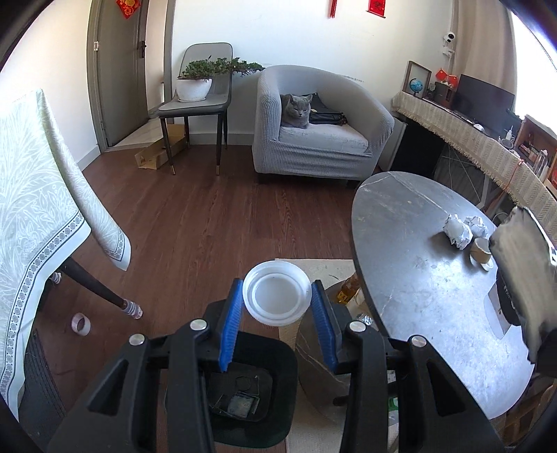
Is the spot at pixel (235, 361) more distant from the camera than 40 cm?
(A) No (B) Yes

B

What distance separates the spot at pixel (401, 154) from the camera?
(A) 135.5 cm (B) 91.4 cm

A

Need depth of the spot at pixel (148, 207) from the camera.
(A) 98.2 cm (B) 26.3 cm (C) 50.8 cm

A

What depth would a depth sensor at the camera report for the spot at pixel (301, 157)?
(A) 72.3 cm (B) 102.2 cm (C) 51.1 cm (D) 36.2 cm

B

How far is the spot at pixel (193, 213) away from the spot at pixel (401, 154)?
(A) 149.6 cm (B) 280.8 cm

A

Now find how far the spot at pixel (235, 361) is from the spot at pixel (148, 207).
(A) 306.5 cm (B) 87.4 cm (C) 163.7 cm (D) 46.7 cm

B

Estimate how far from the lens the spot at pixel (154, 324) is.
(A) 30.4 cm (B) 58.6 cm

B

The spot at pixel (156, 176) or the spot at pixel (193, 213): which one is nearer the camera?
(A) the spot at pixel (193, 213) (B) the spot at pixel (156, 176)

A

